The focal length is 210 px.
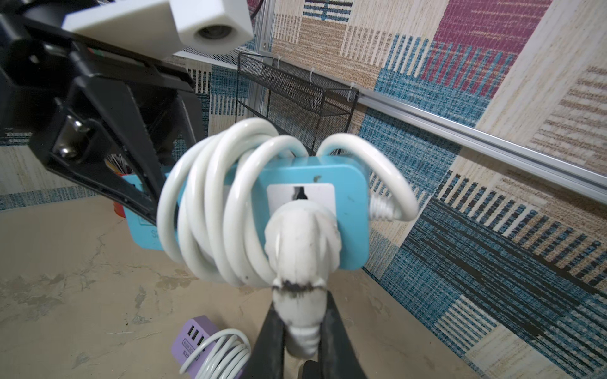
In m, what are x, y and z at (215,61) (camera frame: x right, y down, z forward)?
(-0.236, -0.327, 0.594)

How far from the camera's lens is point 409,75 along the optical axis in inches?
17.35

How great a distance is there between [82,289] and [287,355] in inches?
19.43

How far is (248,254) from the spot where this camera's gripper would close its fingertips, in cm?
3.3

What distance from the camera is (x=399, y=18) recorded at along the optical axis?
1.412 feet

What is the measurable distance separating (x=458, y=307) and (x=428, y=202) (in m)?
0.216

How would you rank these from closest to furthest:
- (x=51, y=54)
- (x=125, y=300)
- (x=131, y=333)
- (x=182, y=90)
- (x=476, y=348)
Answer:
(x=51, y=54)
(x=182, y=90)
(x=131, y=333)
(x=125, y=300)
(x=476, y=348)

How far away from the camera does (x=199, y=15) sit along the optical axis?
102mm

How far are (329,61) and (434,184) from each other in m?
0.384

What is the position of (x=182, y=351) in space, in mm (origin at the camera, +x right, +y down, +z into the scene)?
(-166, 217, 302)

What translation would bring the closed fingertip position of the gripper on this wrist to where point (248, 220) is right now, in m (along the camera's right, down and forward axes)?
(-0.025, -0.036, 0.006)

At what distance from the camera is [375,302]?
19.72 inches

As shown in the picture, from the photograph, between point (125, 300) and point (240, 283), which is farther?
point (125, 300)

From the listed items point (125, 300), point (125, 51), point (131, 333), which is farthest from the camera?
point (125, 300)

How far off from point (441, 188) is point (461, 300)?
22.6 centimetres

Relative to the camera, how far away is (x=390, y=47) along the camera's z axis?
453mm

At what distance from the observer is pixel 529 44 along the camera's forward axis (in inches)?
12.60

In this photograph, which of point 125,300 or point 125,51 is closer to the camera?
point 125,51

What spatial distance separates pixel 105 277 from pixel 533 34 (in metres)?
0.798

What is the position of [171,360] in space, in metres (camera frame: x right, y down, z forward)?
(-0.194, 0.244, 0.322)

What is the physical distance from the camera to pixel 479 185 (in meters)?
0.399

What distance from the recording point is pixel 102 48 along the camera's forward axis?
122 mm

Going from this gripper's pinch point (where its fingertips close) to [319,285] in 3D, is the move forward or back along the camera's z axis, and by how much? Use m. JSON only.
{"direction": "back", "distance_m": 0.030}

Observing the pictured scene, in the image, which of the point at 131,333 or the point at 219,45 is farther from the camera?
the point at 131,333

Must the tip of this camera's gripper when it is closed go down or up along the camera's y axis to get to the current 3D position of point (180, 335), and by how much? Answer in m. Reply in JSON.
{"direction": "down", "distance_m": 0.152}

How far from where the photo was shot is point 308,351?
68 millimetres

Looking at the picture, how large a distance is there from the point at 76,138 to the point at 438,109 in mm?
512
